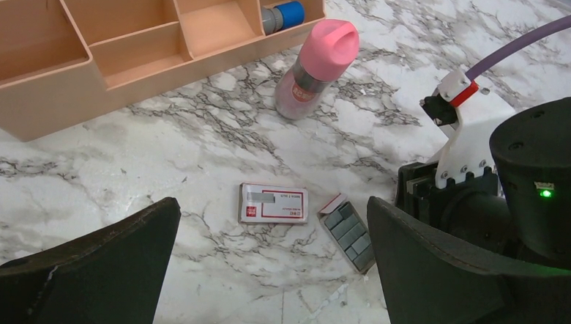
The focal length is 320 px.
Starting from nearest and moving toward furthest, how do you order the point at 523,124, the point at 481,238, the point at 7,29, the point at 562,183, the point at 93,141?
the point at 562,183 → the point at 523,124 → the point at 481,238 → the point at 7,29 → the point at 93,141

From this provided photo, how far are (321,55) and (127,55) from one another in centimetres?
17.8

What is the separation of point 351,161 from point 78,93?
27.5 cm

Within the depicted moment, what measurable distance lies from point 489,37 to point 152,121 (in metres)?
0.52

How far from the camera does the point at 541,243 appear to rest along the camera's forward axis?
155 millimetres

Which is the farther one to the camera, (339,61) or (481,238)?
(339,61)

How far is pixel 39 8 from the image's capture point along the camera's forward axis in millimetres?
237

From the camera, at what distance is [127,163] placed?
0.983ft

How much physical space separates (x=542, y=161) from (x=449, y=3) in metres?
0.46

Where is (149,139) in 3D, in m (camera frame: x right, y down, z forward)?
(-0.133, -0.022, 0.311)

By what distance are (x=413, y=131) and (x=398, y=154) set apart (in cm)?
4.2

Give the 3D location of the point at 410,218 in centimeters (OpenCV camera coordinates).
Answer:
(4.6, 2.1, 11.5)

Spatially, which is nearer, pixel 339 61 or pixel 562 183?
pixel 562 183

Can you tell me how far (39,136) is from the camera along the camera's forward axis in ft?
0.92

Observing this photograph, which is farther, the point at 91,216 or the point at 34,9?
the point at 91,216

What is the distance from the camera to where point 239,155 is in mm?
334

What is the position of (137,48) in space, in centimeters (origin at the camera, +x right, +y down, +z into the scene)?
(-13.5, -10.3, 28.8)

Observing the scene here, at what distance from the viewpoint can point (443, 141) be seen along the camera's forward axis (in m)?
0.42

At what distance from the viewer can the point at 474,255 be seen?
0.08 meters

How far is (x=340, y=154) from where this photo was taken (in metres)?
0.37

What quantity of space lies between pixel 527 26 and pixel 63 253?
2.339 ft

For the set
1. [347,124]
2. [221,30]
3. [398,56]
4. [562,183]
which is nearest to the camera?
[562,183]

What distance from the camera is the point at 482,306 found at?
63mm
